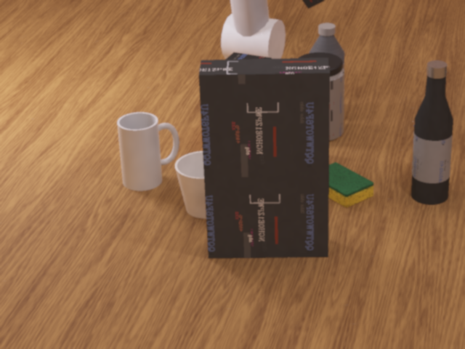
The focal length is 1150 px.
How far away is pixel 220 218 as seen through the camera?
1680mm

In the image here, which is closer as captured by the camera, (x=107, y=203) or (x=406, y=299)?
(x=406, y=299)

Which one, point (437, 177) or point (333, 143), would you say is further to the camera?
point (333, 143)

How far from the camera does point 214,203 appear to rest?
5.473 ft

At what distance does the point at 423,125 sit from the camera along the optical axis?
177.1 centimetres

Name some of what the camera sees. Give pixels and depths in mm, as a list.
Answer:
- mug (143, 150): 1867 mm
- sponge (348, 185): 1841 mm

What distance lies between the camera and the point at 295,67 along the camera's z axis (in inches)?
62.17

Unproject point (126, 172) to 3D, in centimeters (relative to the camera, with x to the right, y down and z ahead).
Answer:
(-17.5, -0.3, 189.6)

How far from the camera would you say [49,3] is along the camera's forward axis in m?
2.696

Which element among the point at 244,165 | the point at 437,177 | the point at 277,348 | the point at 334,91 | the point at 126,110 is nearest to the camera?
the point at 277,348

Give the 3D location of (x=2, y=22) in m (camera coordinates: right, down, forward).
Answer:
(-0.522, -0.344, 2.599)

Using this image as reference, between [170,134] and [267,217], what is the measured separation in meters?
0.454

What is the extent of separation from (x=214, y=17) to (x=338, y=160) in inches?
28.80

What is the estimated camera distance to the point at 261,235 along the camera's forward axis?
5.554 ft

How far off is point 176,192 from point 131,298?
1.001ft

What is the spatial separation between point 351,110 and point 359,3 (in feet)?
1.849

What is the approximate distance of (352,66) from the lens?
231.9 centimetres

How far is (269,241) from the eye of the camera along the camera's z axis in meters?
1.697
